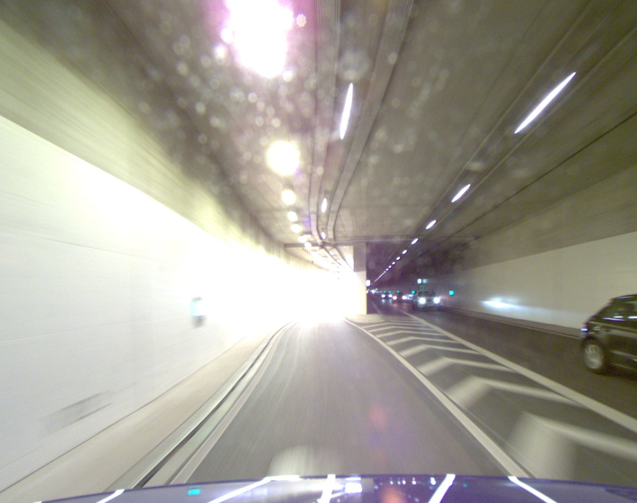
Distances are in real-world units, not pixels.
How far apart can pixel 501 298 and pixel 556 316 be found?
563 cm

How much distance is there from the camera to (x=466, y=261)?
26.2m

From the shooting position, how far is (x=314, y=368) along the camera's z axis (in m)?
7.86

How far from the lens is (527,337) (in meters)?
12.8

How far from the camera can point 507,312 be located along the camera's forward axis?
18159 millimetres

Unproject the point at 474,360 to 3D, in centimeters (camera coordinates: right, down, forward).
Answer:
(405, 282, 867)

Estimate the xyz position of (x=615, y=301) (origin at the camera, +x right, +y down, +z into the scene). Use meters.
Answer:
(8.94, 1.49, 10.13)

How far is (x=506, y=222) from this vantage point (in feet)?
52.9

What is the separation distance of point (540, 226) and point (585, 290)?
4.17 meters

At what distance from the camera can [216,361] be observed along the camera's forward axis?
8753mm

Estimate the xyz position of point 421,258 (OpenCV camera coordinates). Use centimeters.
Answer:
(985, 73, 3335)

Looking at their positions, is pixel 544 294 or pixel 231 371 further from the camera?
pixel 544 294

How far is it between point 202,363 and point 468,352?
728 centimetres

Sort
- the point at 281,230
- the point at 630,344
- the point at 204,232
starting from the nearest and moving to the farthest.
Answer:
1. the point at 630,344
2. the point at 204,232
3. the point at 281,230

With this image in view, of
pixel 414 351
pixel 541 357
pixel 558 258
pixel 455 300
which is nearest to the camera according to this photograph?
pixel 541 357

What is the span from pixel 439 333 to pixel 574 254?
577cm

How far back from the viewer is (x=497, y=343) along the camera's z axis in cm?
1150

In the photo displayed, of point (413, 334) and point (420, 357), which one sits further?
point (413, 334)

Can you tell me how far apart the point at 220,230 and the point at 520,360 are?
860 centimetres

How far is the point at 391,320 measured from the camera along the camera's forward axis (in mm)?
22747

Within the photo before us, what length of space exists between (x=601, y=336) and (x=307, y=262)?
29.6 m

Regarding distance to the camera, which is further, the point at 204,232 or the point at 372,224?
the point at 372,224

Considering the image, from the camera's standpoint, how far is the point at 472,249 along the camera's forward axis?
24.7 metres
